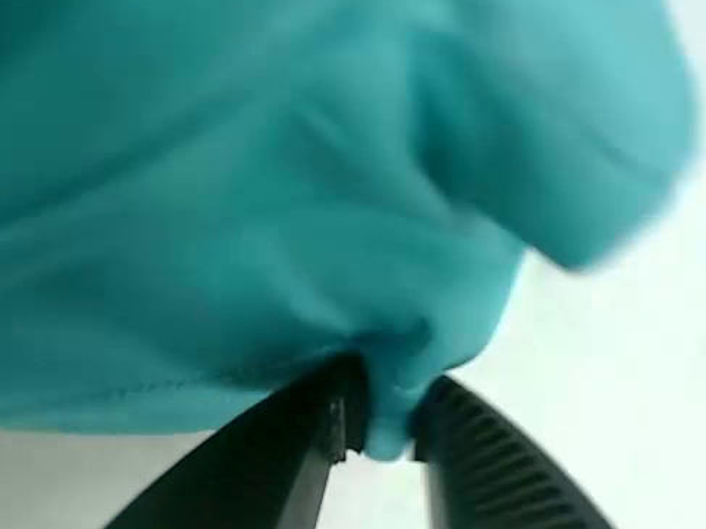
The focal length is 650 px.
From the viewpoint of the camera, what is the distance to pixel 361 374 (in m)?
0.133

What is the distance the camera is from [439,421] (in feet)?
0.371

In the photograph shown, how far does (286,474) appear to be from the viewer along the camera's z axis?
9.7 centimetres

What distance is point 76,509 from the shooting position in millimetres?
160

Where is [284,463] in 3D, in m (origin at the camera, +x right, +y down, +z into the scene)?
(-0.010, 0.031, 0.101)

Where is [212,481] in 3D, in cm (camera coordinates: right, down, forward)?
(-2.0, 3.2, 9.6)

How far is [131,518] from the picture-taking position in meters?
0.089

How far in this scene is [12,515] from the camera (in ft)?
0.534

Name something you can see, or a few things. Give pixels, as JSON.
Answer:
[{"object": "teal shirt", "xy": [252, 170]}]

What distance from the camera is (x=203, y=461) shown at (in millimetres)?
101

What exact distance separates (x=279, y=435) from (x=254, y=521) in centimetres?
2.2

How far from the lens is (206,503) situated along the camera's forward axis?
91mm
